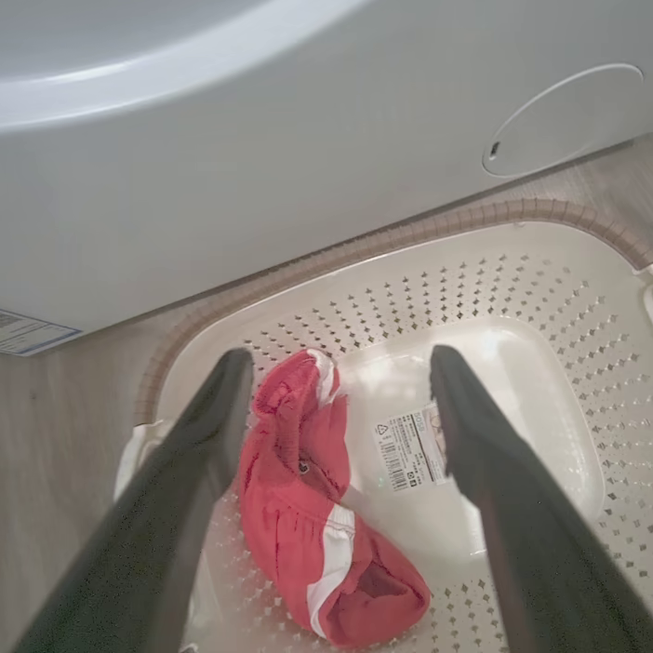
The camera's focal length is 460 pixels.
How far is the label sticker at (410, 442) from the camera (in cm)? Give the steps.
True size ≈ 5.8 cm
Opposite edges: (404, 415), (421, 487)
Size in the image = √((421 − 404)² + (487 − 415)²) = 74 px
Depth = focal length × true size ÷ size in the image = 460 × 5.8 ÷ 74 = 36.1 cm
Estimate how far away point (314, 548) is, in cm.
29.9
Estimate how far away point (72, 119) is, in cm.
20.1
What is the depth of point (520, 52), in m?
0.236
